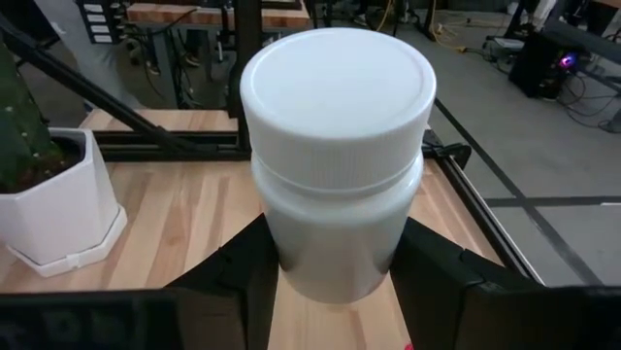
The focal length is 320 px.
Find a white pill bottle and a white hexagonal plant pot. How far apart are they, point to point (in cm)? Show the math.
White pill bottle: at (340, 82), depth ≈ 5.6 cm
White hexagonal plant pot: at (63, 218), depth ≈ 35.4 cm
Offset across the image ≈ 29.1 cm
Depth offset = 35.4 − 5.6 = 29.8 cm
Distance = √(offset across the image² + depth offset²) = √(29.1² + 29.8²) = 41.7 cm
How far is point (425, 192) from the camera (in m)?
0.562
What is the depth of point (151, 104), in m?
2.282
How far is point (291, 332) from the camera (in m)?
0.363
